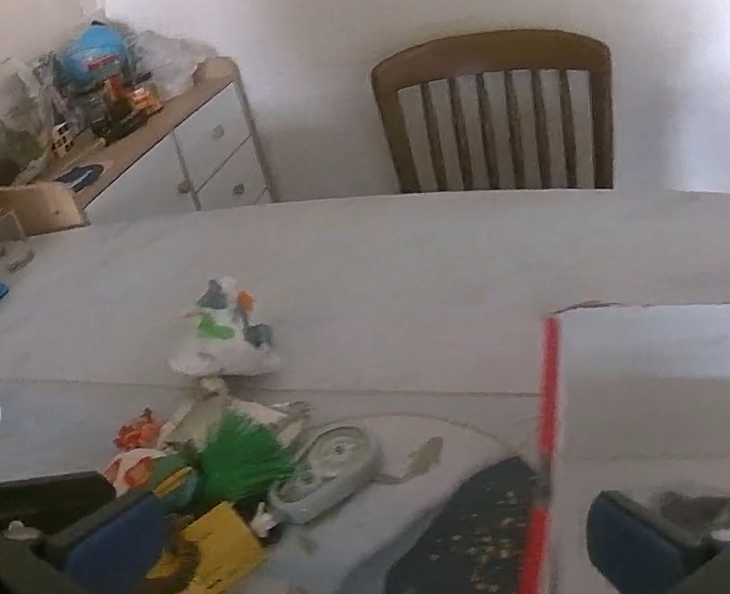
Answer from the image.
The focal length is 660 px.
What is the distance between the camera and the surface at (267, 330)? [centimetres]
55.3 cm
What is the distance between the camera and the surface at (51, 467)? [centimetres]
48.0 cm
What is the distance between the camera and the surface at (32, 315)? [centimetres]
70.9 cm
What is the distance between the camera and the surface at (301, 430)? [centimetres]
43.9 cm
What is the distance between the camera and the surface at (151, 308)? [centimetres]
64.7 cm
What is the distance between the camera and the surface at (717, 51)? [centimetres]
109.6 cm
